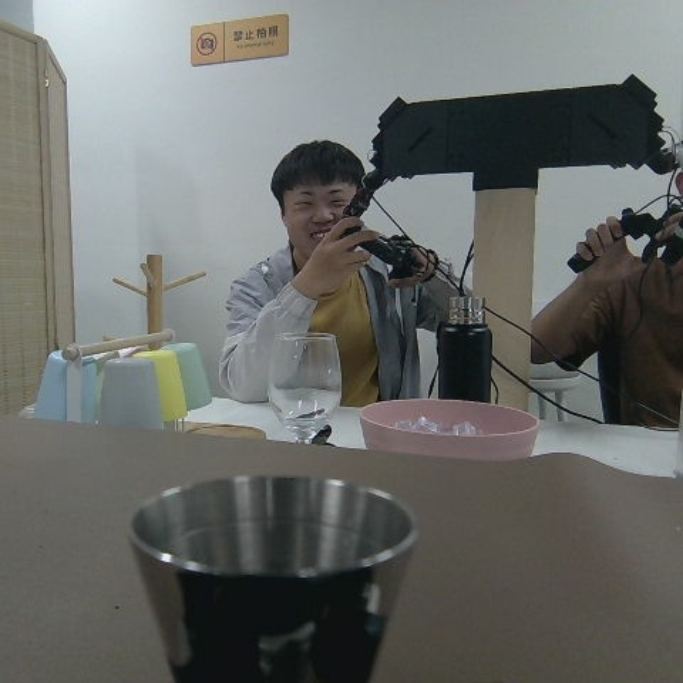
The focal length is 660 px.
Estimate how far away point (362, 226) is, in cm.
112.0
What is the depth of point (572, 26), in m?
2.201
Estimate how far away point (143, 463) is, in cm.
54.5
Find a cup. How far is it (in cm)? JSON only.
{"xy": [224, 547], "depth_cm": 12.7}
